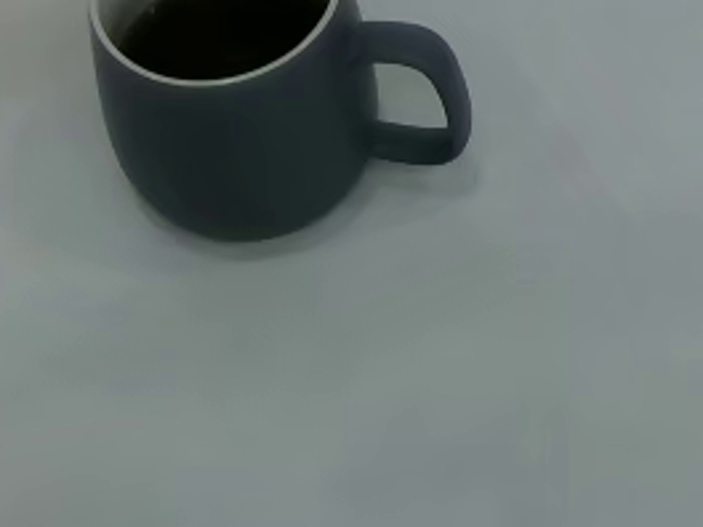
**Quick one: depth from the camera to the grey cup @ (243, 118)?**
20.2 inches

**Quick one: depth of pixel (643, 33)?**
24.1 inches

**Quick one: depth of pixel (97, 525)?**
20.2 inches

